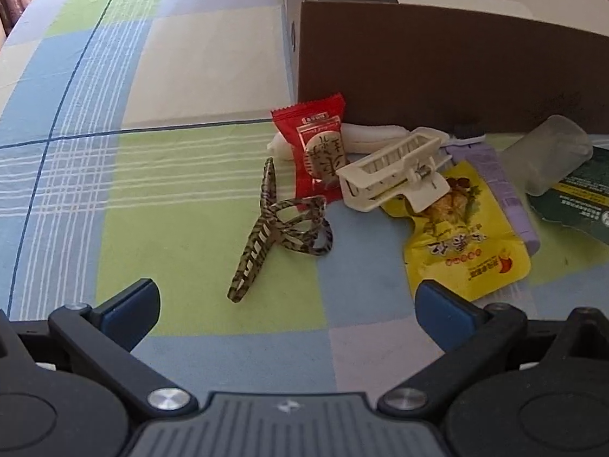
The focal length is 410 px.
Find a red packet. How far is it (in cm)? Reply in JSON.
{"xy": [309, 126], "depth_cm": 26.8}
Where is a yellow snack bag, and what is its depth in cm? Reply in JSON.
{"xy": [463, 244], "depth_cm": 24.4}
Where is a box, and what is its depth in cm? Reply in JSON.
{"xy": [475, 23], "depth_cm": 22.6}
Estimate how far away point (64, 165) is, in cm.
29.8
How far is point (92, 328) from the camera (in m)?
0.081
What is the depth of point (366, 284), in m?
0.246
